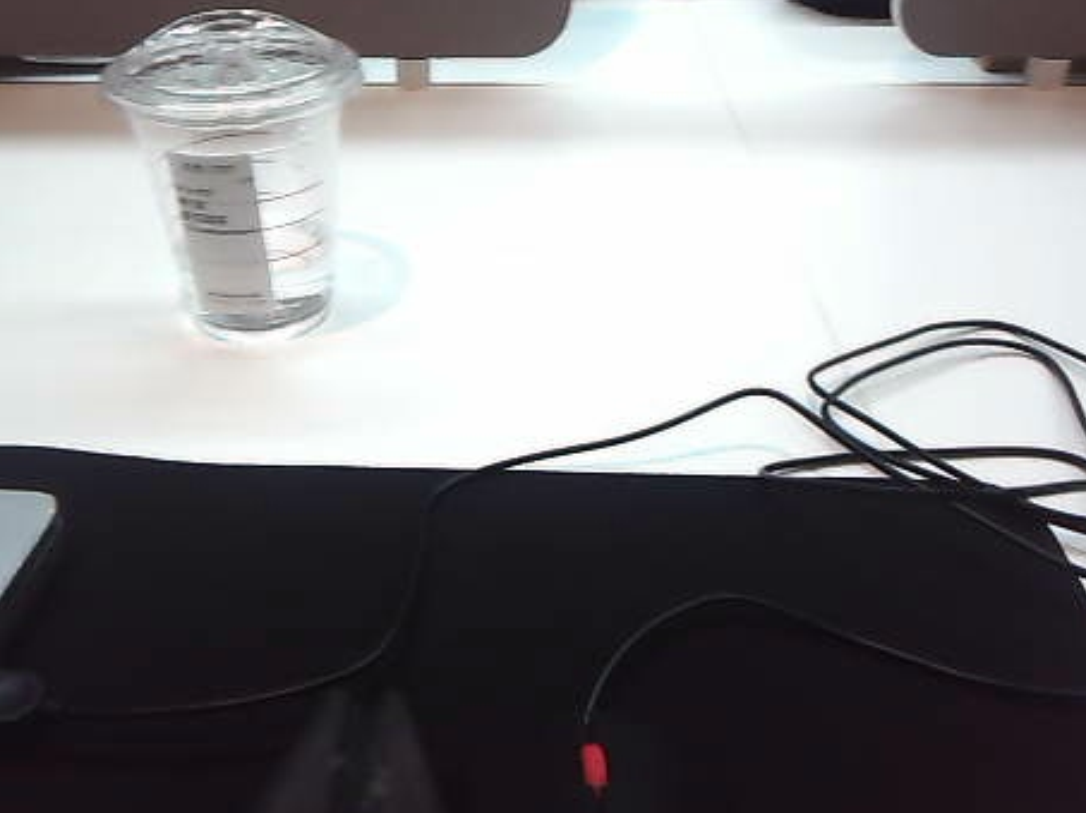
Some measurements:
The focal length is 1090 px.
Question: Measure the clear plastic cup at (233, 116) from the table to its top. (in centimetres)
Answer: 11.3 cm

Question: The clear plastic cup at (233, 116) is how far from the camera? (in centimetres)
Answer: 38.0 cm

